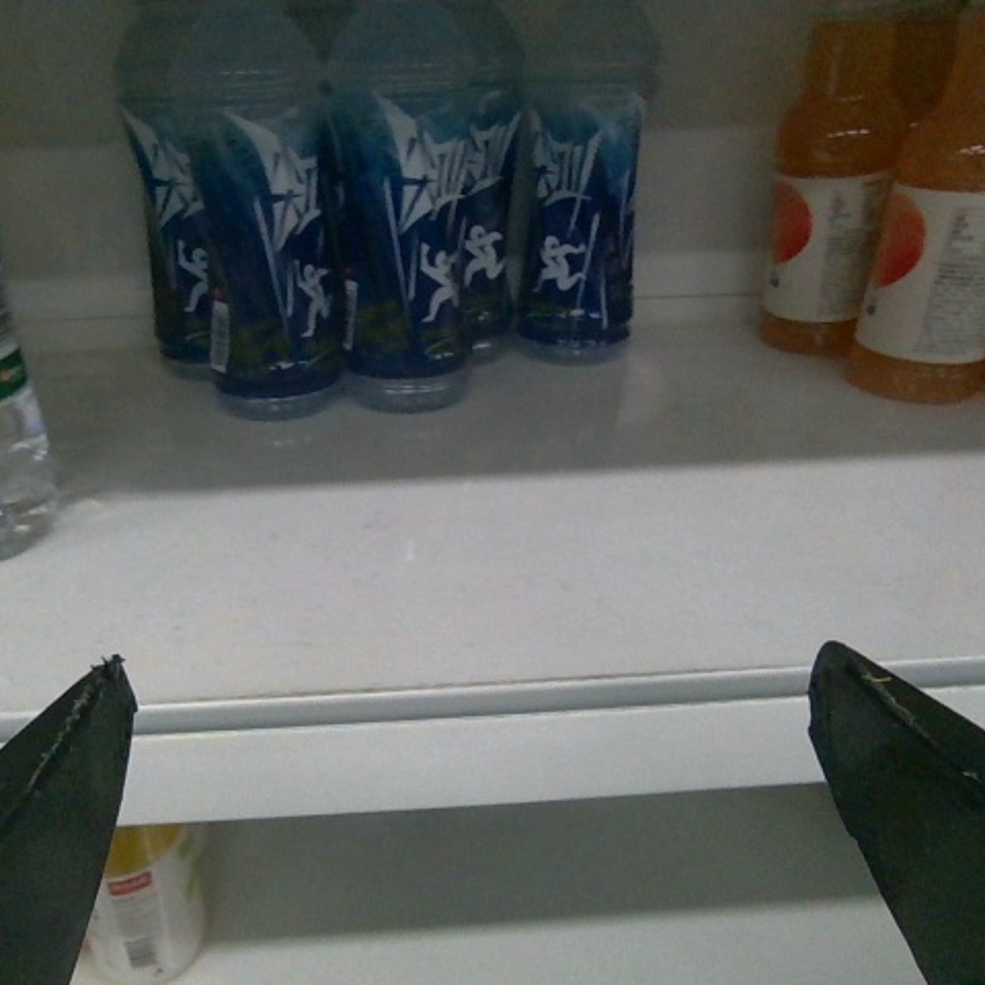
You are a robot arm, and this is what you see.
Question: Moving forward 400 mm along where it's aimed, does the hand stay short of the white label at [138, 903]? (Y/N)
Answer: N

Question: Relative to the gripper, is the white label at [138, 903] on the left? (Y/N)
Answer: Y

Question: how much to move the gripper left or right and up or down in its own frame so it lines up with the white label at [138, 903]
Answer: 143 mm left / 329 mm down

